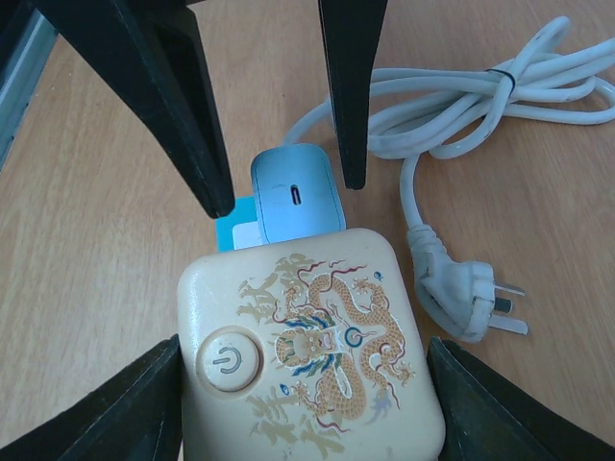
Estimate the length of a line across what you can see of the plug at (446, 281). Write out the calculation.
Physical size ≈ 5.7 cm
Edges: (411, 253), (509, 330)
Size in the image = sqrt((509 - 411)^2 + (330 - 253)^2) = 125 px
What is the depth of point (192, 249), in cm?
19.7
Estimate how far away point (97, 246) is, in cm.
20.0
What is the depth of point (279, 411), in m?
0.078
